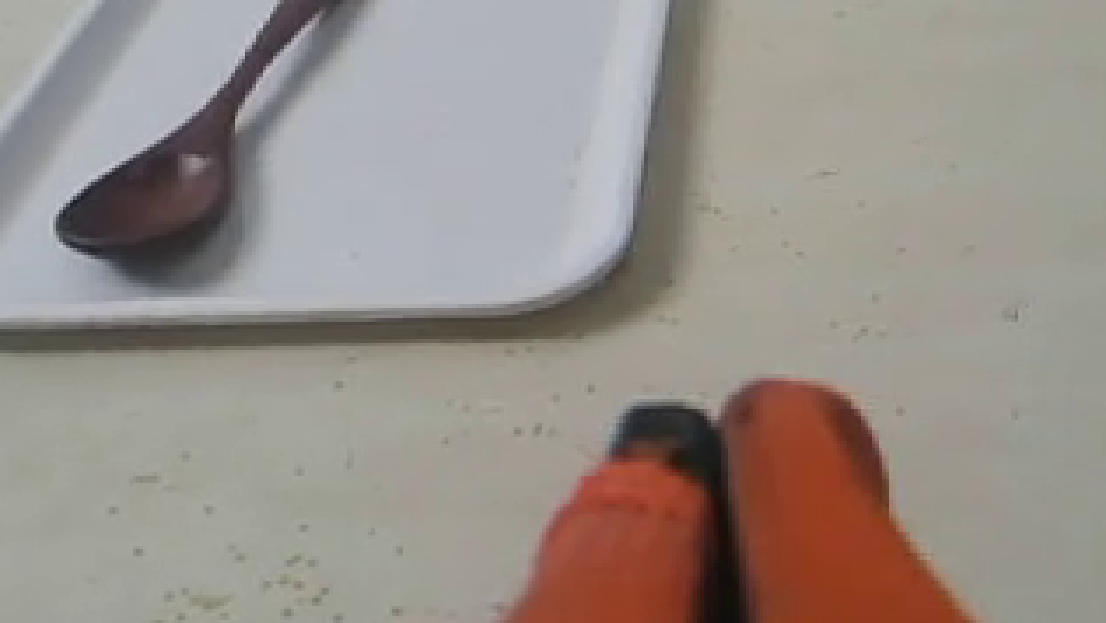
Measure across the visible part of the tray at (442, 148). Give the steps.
Real size ≈ 19.4 cm
Edge pixels: (10, 105), (654, 86)
Size in the image = sqrt((654 - 10)^2 + (105 - 86)^2) = 644 px
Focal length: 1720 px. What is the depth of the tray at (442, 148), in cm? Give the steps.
Distance = focal length * real size / size in the image = 1720 * 19.4 / 644 = 51.8 cm
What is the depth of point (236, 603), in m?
0.359
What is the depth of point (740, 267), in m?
0.441
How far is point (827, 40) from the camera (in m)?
0.534
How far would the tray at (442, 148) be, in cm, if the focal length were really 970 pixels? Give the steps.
Distance = focal length * real size / size in the image = 970 * 19.4 / 644 = 29.2 cm
